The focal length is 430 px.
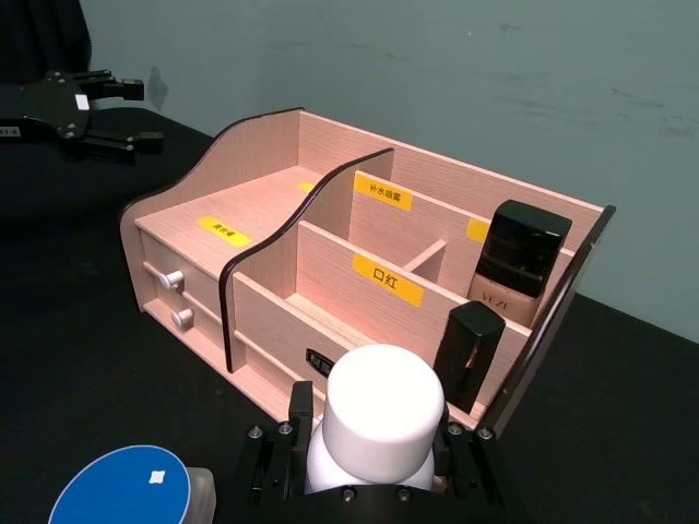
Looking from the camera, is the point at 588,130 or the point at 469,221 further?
the point at 588,130

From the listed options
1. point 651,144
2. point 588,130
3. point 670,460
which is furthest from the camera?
point 588,130

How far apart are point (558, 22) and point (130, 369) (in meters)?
0.441

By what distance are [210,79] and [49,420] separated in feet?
1.869

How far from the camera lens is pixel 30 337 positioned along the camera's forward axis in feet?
1.049

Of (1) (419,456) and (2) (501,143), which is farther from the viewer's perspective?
(2) (501,143)

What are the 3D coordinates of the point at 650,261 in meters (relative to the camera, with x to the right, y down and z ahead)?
(0.279, -0.001, 0.391)

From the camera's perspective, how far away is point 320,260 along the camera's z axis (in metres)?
0.288

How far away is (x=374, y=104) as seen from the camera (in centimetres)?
51.0

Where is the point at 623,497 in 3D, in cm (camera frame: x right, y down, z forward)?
(16.7, 14.2, 25.7)

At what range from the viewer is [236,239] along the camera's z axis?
30.4cm

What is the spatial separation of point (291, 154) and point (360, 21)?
191mm

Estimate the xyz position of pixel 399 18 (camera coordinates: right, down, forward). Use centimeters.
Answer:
(5.5, -25.7, 44.9)

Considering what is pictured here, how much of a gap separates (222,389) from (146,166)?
421 millimetres

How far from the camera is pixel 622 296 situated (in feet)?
1.374

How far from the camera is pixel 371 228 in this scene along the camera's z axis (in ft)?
1.080

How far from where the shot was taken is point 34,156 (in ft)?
1.929

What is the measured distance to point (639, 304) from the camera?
41.1 cm

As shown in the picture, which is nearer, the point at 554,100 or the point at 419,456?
the point at 419,456

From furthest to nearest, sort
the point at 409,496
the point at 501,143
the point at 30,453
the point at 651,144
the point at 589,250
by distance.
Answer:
1. the point at 501,143
2. the point at 651,144
3. the point at 30,453
4. the point at 589,250
5. the point at 409,496

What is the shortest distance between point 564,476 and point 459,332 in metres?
0.150

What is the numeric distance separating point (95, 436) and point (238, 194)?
203 millimetres

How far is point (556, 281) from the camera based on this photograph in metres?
0.257
